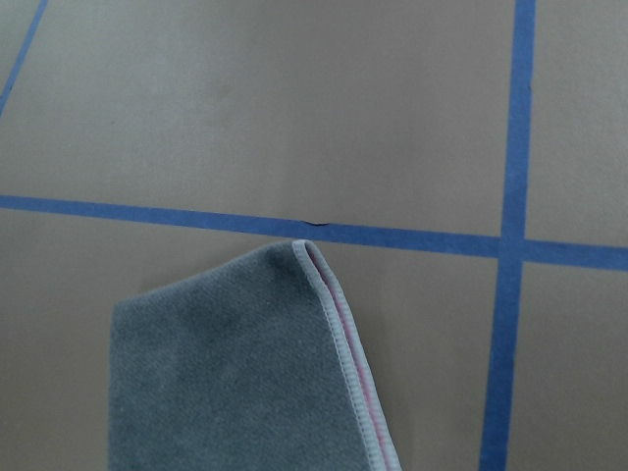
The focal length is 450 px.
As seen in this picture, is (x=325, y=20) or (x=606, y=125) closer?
(x=606, y=125)

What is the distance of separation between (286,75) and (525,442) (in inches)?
9.22

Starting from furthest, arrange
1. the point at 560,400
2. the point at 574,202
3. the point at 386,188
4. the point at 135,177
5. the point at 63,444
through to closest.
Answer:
the point at 135,177, the point at 63,444, the point at 386,188, the point at 574,202, the point at 560,400

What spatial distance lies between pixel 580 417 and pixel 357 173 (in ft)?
0.491

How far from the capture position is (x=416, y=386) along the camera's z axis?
20.3 cm

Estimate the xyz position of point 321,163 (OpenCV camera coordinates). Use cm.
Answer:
(0.4, -4.0, 25.6)

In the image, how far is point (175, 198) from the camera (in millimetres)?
285

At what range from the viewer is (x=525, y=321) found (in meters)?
0.196

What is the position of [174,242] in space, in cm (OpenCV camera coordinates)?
(-8.5, 0.6, 27.5)

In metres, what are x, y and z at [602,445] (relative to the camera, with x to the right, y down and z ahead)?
(0.111, 0.082, 0.173)

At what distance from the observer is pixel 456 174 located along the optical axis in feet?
0.742

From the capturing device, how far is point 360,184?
0.243 metres

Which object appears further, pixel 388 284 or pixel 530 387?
pixel 388 284

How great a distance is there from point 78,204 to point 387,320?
230 mm

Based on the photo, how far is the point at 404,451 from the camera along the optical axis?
196 millimetres

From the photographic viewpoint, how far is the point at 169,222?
28.1 centimetres

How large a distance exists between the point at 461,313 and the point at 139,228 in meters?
0.200

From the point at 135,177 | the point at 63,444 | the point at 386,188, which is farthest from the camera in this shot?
the point at 135,177

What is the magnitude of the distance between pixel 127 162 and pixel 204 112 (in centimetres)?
6.5

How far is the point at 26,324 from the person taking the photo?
29.7 centimetres

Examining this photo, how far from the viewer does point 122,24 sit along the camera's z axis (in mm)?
359

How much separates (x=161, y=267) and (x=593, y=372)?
0.744 ft

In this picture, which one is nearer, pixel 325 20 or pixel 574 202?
pixel 574 202
